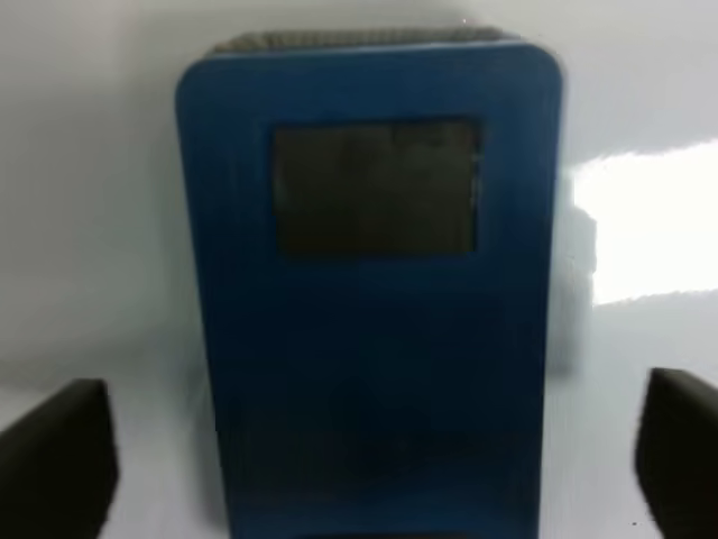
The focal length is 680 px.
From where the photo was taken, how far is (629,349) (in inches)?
5.48

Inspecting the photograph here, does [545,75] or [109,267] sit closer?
[545,75]

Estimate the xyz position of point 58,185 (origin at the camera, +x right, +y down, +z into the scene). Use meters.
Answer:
(-0.054, -0.015, 0.122)

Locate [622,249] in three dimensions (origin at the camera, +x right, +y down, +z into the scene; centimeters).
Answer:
(5.1, -0.4, 13.3)

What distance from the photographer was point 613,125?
5.00 inches

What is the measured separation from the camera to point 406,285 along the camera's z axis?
10.8 cm

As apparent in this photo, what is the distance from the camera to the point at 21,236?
0.406 ft

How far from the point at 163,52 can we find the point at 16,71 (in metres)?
0.025

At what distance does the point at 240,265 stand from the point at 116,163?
34 mm

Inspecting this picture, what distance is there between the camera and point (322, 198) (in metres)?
0.104

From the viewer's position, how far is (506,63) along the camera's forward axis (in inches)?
3.88

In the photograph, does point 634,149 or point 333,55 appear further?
point 634,149

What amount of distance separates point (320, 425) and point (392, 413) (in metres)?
0.012

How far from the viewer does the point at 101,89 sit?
118 mm

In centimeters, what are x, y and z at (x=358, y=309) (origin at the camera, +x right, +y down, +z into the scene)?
(0.0, 0.6, 11.0)

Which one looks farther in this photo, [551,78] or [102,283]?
[102,283]

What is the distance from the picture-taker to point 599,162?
12.9 centimetres

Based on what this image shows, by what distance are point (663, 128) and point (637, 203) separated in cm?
1.4

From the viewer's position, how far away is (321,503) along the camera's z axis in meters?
0.121

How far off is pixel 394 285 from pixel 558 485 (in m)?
0.068

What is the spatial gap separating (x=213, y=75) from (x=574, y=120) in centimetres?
6.7
